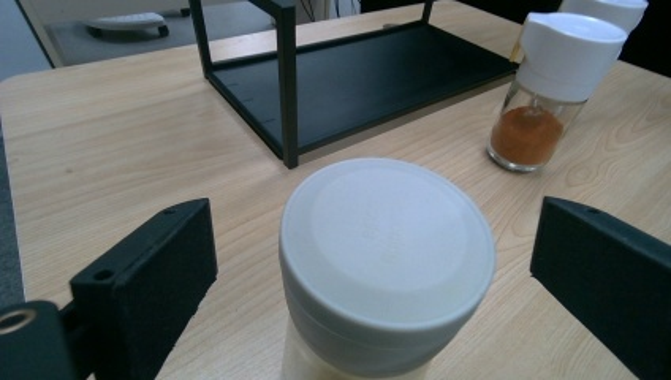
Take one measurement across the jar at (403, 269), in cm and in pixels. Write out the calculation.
True size: about 6.6 cm
Edges: (282, 269), (494, 269)
Apparent size = 494 - 282 = 212 px
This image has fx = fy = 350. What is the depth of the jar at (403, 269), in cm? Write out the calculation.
Depth = focal length * true size / apparent size = 350 * 6.6 / 212 = 10.9 cm
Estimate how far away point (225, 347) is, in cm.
22.9
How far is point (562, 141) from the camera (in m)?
0.41
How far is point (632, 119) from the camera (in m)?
0.45
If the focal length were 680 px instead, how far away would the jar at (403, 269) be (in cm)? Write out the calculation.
Depth = focal length * true size / apparent size = 680 * 6.6 / 212 = 21.2 cm
